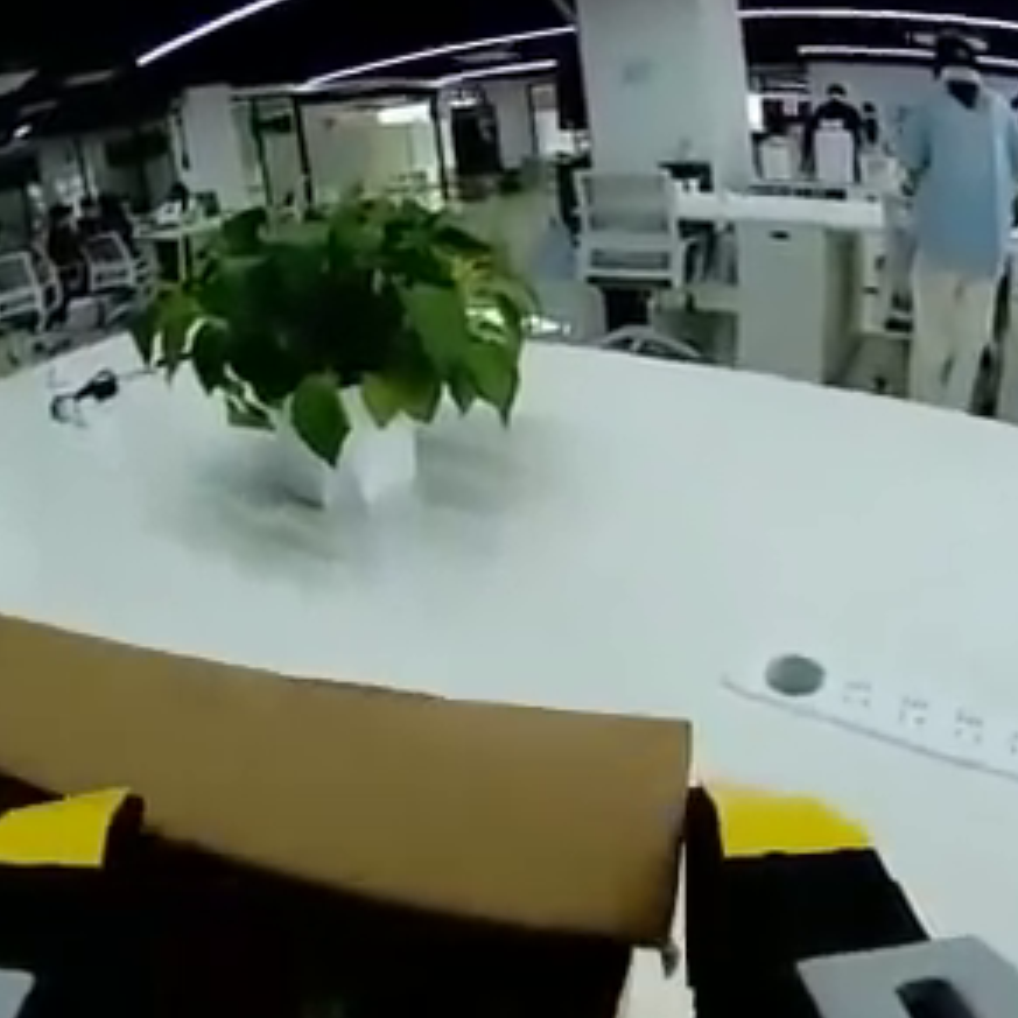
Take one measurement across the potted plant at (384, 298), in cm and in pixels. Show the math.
True size ≈ 25.3 cm
Opposite edges: (268, 427), (453, 222)
Size in pixels = √((453 - 268)² + (427 - 222)²) = 276 px
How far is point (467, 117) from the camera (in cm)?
582.1
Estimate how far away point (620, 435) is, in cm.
80.1
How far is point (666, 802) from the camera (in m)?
0.096
